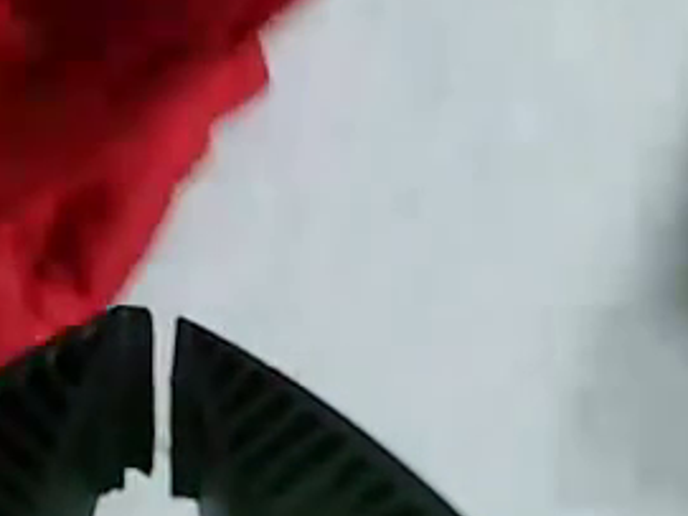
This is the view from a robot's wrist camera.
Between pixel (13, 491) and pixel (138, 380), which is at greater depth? pixel (138, 380)
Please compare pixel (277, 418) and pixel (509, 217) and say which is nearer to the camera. pixel (277, 418)
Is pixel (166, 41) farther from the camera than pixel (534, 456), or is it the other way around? pixel (534, 456)
